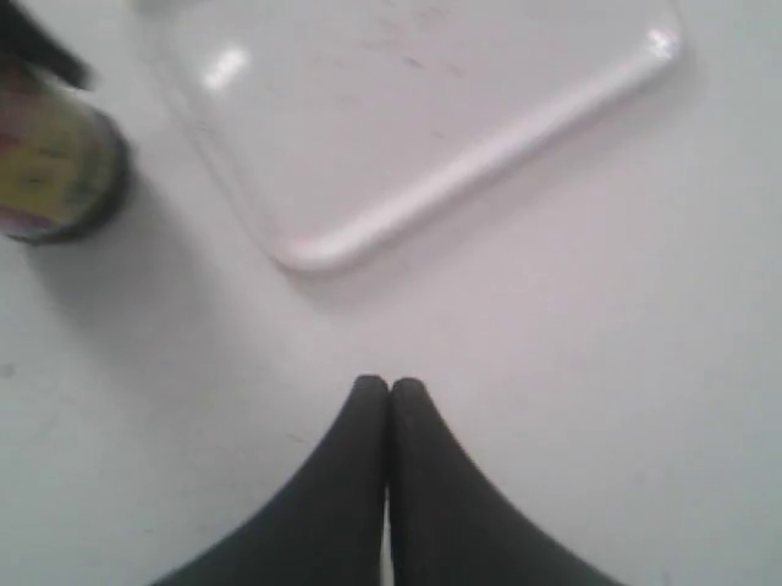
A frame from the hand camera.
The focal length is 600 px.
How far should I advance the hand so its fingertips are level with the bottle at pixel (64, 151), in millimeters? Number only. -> 135
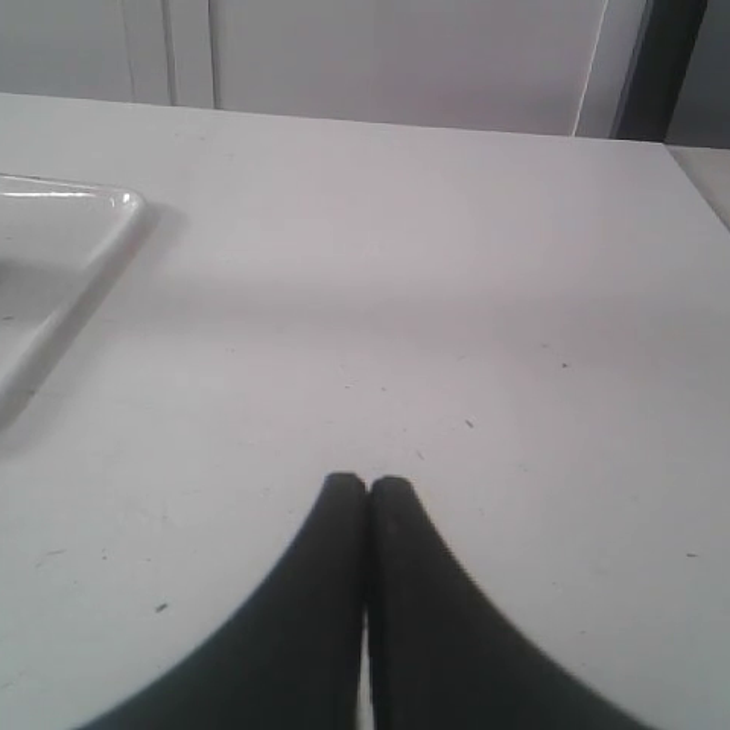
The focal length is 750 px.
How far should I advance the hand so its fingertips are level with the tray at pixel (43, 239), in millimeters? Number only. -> 387
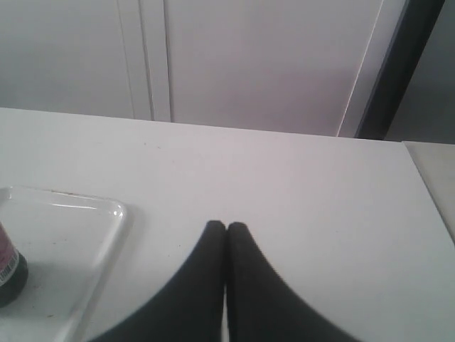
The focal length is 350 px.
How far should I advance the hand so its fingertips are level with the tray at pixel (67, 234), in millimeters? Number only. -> 284
